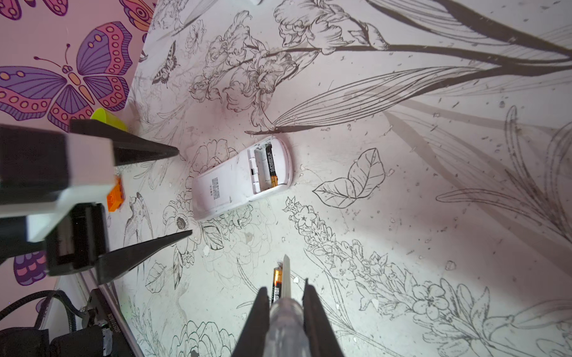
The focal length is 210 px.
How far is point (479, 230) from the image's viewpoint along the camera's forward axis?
139 mm

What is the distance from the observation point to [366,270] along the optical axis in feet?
0.560

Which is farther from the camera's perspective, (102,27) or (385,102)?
(102,27)

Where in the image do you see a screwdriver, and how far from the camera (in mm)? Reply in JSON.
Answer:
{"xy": [284, 320], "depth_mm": 73}

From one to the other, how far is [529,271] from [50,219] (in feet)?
0.996

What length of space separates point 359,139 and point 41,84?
2.012 feet

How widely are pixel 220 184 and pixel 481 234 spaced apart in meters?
0.234

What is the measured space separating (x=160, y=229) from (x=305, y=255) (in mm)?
251

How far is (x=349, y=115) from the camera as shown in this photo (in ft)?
0.647

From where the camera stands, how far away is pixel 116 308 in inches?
14.39

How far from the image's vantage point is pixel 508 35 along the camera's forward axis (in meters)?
0.146

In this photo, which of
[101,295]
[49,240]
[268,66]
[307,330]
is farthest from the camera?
[101,295]

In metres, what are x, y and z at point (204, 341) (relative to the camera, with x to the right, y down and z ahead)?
(-0.096, 0.179, 0.250)

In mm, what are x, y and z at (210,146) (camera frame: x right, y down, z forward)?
(-105, -42, 297)

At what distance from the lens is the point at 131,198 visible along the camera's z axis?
0.396m

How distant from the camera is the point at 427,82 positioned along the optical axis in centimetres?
16.8

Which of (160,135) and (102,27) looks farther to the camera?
(102,27)

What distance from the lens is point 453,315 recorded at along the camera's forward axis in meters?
0.140
